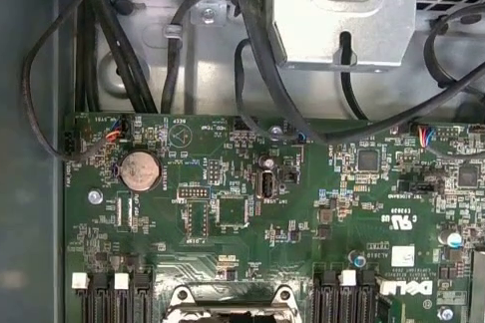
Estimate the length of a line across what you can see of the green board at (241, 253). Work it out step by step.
True span ≈ 22.7 cm
Opposite edges: (64, 256), (471, 251)
Span in the image = √((471 − 64)² + (256 − 251)²) = 407 px
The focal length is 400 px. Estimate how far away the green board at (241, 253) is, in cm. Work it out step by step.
Depth = focal length × true span ÷ span in the image = 400 × 22.7 ÷ 407 = 22.3 cm
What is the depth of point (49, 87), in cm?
19.3
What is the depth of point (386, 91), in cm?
23.0
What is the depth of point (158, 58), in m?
0.225
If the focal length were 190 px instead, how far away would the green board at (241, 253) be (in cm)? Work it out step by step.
Depth = focal length × true span ÷ span in the image = 190 × 22.7 ÷ 407 = 10.6 cm
